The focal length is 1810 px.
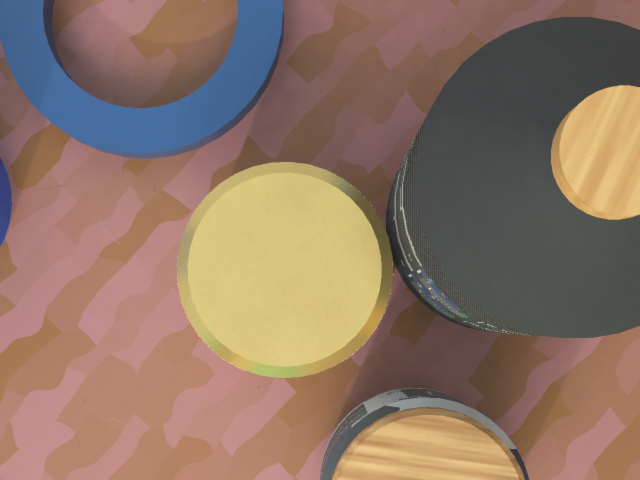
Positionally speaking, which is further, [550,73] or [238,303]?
[238,303]

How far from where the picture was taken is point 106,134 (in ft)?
2.31

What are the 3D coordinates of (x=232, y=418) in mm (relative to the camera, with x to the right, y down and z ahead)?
(-35, 71, 723)

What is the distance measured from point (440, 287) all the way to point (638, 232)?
122 mm

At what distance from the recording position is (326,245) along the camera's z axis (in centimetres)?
61.6

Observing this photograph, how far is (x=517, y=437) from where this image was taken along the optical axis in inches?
28.46

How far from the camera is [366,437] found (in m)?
0.61

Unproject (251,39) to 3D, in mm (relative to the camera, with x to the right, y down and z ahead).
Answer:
(-27, -78, 706)

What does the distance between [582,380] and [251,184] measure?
18.3 centimetres

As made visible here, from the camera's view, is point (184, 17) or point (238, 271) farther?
point (184, 17)

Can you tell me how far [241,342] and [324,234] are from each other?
0.05 metres

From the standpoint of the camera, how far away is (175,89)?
0.73m

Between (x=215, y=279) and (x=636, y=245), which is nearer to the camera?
(x=636, y=245)

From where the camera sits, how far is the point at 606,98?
41.6cm

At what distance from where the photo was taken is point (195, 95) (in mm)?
705

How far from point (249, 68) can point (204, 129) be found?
0.03 meters

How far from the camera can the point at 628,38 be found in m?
0.49
